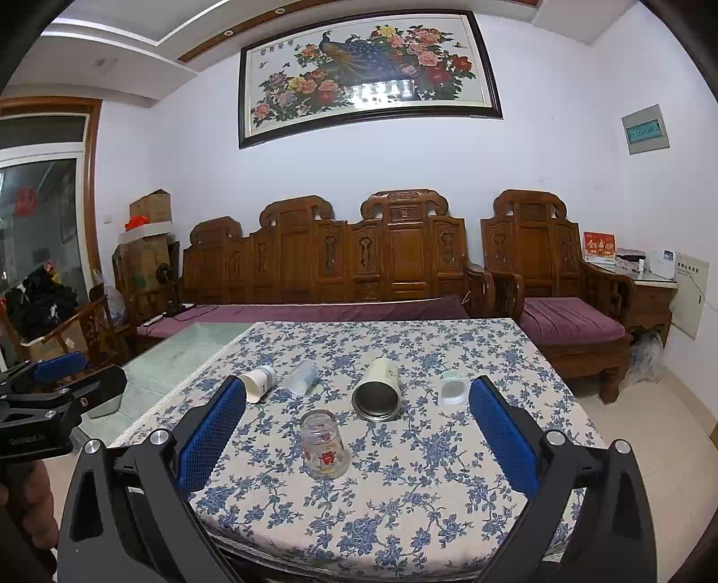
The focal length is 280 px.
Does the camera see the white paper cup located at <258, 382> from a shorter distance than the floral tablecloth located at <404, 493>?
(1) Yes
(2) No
2
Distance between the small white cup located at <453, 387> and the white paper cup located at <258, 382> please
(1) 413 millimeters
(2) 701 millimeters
1
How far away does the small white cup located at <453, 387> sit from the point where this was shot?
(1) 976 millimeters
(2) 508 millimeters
2
